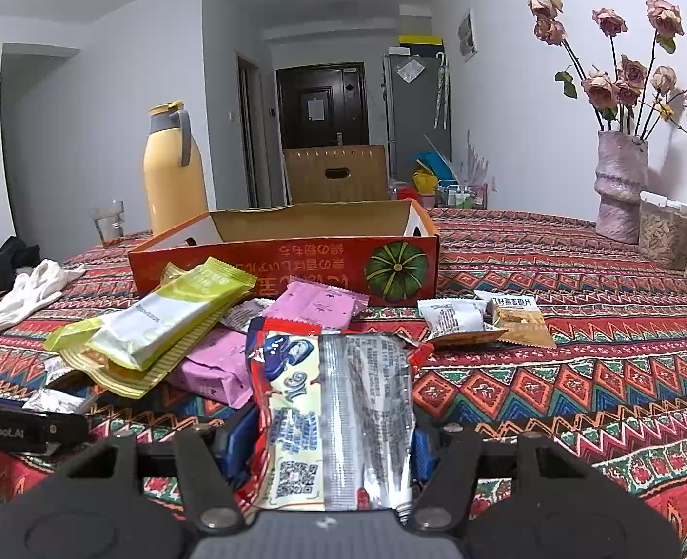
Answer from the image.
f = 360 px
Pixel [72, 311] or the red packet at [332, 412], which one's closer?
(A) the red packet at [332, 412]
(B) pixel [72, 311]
A
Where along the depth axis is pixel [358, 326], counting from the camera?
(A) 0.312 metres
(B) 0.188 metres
A
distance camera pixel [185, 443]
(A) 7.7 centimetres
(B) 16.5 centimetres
A
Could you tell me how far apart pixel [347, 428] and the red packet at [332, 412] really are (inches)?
0.3 inches.
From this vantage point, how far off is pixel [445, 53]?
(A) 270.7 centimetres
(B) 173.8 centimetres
A
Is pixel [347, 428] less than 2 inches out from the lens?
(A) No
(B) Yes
A
